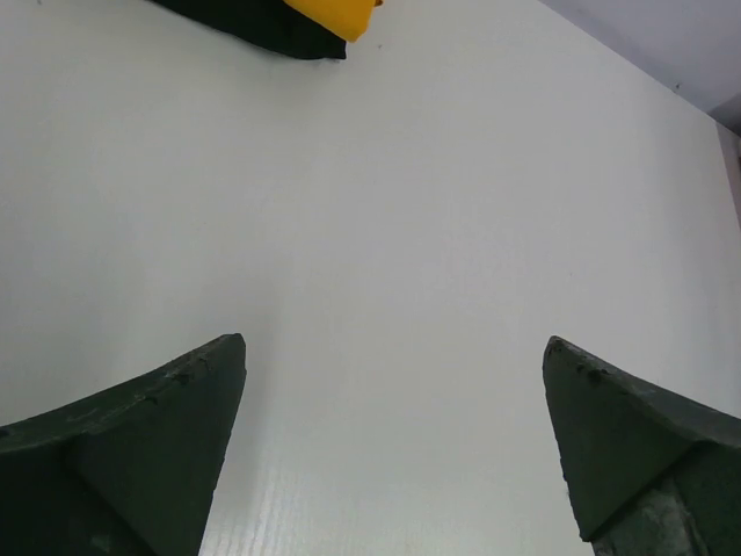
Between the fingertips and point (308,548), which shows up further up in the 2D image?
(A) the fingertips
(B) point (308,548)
(A) the fingertips
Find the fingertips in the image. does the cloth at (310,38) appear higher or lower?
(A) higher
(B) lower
(A) higher
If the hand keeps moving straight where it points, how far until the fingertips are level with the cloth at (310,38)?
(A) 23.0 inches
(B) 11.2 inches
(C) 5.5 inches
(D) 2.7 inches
(B) 11.2 inches
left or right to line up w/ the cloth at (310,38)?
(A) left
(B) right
(A) left
